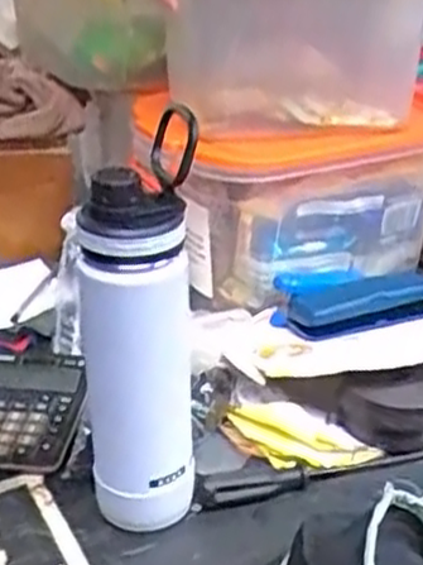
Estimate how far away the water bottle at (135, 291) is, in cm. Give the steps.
Opposite edges: (164, 109), (159, 531)
Physical size: about 29.4 cm
Size in the image = sqrt((164 - 159)^2 + (531 - 109)^2) = 422 px
Focal length: about 850 px
Distance = focal length * physical size / size in the image = 850 * 29.4 / 422 = 59.2 cm
